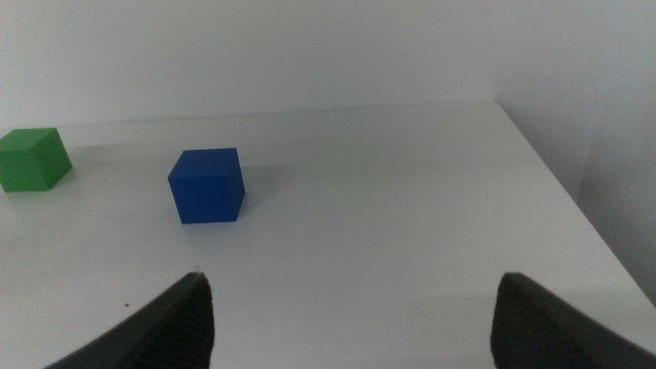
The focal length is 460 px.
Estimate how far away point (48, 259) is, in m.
0.396
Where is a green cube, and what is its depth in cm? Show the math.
Pixel: (33, 158)
Edge pixels: (34, 128), (36, 191)
Size in the image = sqrt((36 - 34)^2 + (191 - 128)^2) = 63 px
Real size: about 7.2 cm
Depth = focal length * real size / size in the image = 460 * 7.2 / 63 = 52.6 cm
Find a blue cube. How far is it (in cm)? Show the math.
Pixel: (207, 185)
Edge pixels: (204, 150), (208, 222)
Size in the image = sqrt((208 - 204)^2 + (222 - 150)^2) = 72 px
Real size: about 6.9 cm
Depth = focal length * real size / size in the image = 460 * 6.9 / 72 = 44.1 cm
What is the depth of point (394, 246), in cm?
38.0
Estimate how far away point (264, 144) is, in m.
0.560
